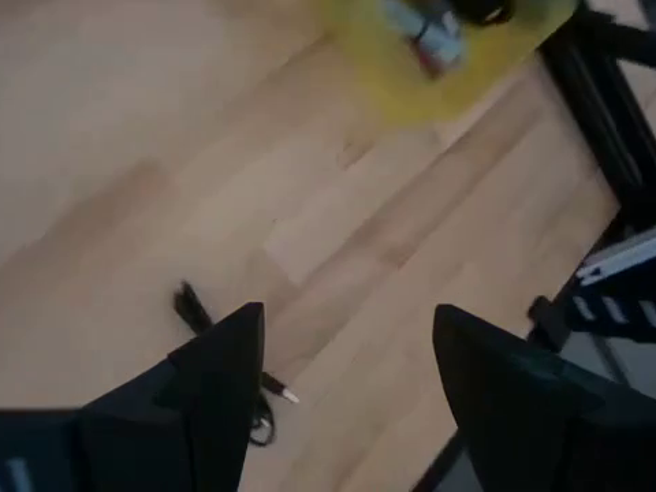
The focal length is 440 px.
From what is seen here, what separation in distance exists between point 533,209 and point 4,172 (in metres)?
0.44

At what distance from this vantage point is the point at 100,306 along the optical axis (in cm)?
27.5

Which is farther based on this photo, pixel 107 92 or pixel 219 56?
pixel 219 56

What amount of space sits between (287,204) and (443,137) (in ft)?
0.54

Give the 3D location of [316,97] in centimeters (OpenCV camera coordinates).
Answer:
(-0.9, -11.5, 34.5)

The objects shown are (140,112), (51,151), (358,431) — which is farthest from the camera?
(358,431)

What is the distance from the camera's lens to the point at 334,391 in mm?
347

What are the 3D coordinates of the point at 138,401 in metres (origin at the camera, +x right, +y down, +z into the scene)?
(-0.026, 0.021, 0.059)

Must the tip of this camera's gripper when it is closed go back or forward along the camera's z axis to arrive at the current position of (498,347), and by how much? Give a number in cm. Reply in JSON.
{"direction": "back", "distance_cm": 2.9}

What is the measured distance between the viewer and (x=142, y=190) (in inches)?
11.30

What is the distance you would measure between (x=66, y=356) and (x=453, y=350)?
25.9 cm

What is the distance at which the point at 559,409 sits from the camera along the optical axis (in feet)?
0.20

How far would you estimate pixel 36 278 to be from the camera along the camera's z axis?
259 millimetres

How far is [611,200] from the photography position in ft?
1.66

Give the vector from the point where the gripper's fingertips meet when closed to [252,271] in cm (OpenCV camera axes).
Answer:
(-6.2, -0.2, 21.0)

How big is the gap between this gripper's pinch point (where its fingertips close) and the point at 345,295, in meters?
0.24

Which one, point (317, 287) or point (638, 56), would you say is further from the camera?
point (638, 56)

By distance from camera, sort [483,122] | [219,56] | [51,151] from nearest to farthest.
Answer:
[51,151], [219,56], [483,122]

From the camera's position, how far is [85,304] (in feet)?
0.89

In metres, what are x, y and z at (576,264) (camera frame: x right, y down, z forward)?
(0.264, 0.020, 0.477)

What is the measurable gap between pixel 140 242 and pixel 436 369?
26.7 cm

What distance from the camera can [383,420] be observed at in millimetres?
367

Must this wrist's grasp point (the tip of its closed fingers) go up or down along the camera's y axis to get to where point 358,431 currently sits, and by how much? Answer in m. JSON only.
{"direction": "down", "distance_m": 0.129}

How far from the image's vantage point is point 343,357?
351 mm

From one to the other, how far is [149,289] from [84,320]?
0.04m

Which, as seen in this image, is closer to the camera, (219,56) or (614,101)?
(219,56)

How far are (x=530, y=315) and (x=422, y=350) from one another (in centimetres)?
13.4
